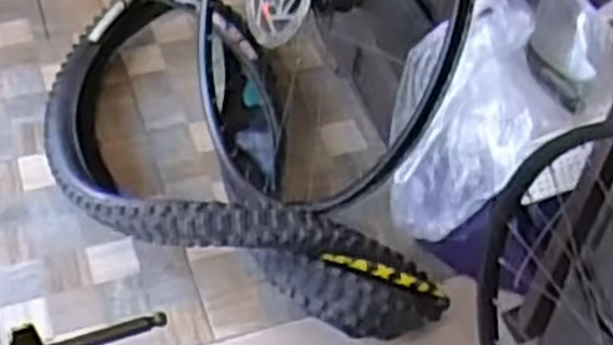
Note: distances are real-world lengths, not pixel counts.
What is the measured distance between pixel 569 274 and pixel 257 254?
405 millimetres

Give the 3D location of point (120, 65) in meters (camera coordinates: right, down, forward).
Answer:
(-0.319, -0.183, 1.528)

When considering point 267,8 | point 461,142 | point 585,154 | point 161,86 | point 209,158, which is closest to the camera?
point 585,154

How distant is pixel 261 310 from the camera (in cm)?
120.8

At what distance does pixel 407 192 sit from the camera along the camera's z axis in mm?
1122

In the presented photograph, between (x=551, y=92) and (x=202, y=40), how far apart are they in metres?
0.584

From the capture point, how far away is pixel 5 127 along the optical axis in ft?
4.592

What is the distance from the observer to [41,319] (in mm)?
1198

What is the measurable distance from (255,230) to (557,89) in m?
0.415

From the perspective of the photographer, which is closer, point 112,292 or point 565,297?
point 565,297

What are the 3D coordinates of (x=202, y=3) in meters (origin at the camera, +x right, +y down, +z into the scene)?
(-0.167, -0.272, 1.441)

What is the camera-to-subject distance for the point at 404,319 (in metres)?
1.139

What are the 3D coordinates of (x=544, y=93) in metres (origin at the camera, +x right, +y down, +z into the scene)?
(0.281, -0.093, 1.075)

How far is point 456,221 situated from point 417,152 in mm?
99

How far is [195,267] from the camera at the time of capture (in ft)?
4.091

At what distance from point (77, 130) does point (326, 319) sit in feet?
1.600

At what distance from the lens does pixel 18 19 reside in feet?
5.186

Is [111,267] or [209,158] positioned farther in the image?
[209,158]

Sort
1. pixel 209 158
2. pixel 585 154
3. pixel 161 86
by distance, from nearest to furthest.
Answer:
pixel 585 154 < pixel 209 158 < pixel 161 86

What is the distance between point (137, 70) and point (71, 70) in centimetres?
14.8

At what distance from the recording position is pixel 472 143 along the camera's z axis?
1.080m

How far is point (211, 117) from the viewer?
1384mm

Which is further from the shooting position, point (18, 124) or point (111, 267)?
point (18, 124)
